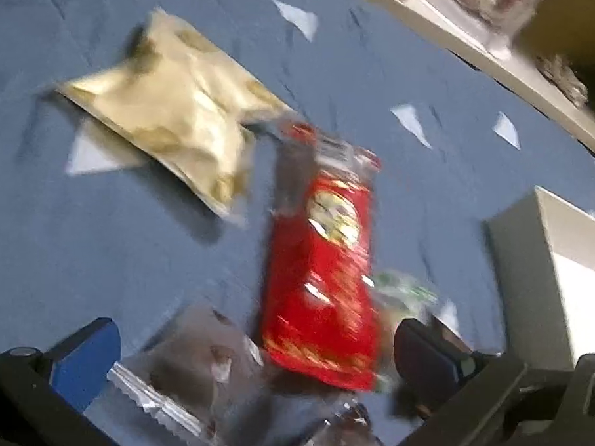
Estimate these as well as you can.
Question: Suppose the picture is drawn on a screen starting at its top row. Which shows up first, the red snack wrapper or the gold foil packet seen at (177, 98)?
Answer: the gold foil packet

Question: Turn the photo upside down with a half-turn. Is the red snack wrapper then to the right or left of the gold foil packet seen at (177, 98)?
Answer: left

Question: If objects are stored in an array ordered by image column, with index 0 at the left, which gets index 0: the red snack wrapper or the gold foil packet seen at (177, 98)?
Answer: the gold foil packet

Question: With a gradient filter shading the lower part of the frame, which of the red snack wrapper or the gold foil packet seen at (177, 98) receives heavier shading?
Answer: the red snack wrapper

